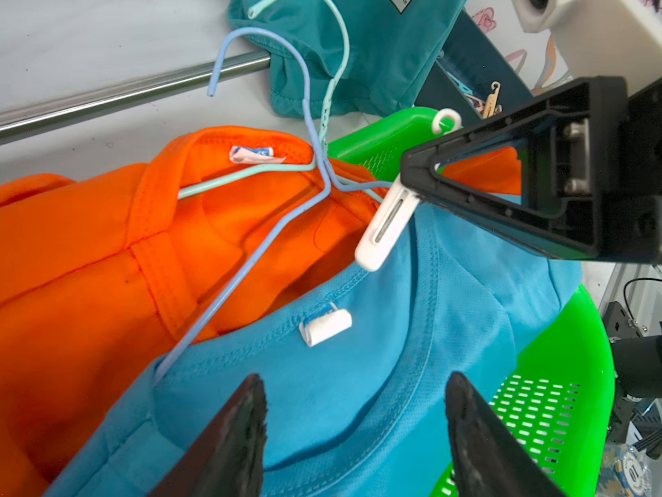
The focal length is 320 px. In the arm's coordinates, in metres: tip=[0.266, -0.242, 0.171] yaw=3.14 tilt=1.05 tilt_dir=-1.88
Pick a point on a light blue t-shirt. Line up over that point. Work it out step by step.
Light blue t-shirt: at (462, 298)
Spot straight below the gripper: (291, 396)
Error right in the image ≈ 0.107 m
Error up in the image ≈ 0.053 m
Image right, in the arm's axes = (cos(yaw), sin(yaw)) = (cos(3.14), sin(3.14)) = (-1.000, 0.002)
Image up, in the arm's axes = (-sin(yaw), cos(yaw)) = (-0.002, -1.000)
Move = error right × image right + error up × image up = 0.107 × (-1.000, 0.002) + 0.053 × (-0.002, -1.000) = (-0.107, -0.053) m
Target = tip + move = (0.266, -0.242) + (-0.107, -0.053) = (0.159, -0.295) m
Length of the move = √((-0.107)² + (-0.053)²) = 0.119 m
Lined up to begin with (within 0.02 m)? 0.119 ≥ 0.02, so no
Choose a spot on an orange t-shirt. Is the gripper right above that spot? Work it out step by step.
Orange t-shirt: at (61, 278)
Spot straight below the gripper: (291, 396)
Error right in the image ≈ -0.088 m
Error up in the image ≈ 0.031 m
Image right, in the arm's axes = (cos(yaw), sin(yaw)) = (cos(3.14), sin(3.14)) = (-1.000, 0.002)
Image up, in the arm's axes = (-sin(yaw), cos(yaw)) = (-0.002, -1.000)
Move = error right × image right + error up × image up = -0.088 × (-1.000, 0.002) + 0.031 × (-0.002, -1.000) = (0.088, -0.031) m
Target = tip + move = (0.266, -0.242) + (0.088, -0.031) = (0.354, -0.273) m
Length of the move = √(0.088² + (-0.031)²) = 0.093 m
Lined up (within 0.02 m)? 0.093 ≥ 0.02, so no
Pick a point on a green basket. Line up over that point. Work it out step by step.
Green basket: at (551, 403)
Spot straight below the gripper: (291, 396)
Error right in the image ≈ 0.213 m
Error up in the image ≈ -0.004 m
Image right, in the arm's axes = (cos(yaw), sin(yaw)) = (cos(3.14), sin(3.14)) = (-1.000, 0.002)
Image up, in the arm's axes = (-sin(yaw), cos(yaw)) = (-0.002, -1.000)
Move = error right × image right + error up × image up = 0.213 × (-1.000, 0.002) + (-0.004) × (-0.002, -1.000) = (-0.213, 0.004) m
Target = tip + move = (0.266, -0.242) + (-0.213, 0.004) = (0.053, -0.238) m
Length of the move = √((-0.213)² + 0.004²) = 0.213 m
Lined up to begin with (within 0.02 m)? 0.213 ≥ 0.02, so no
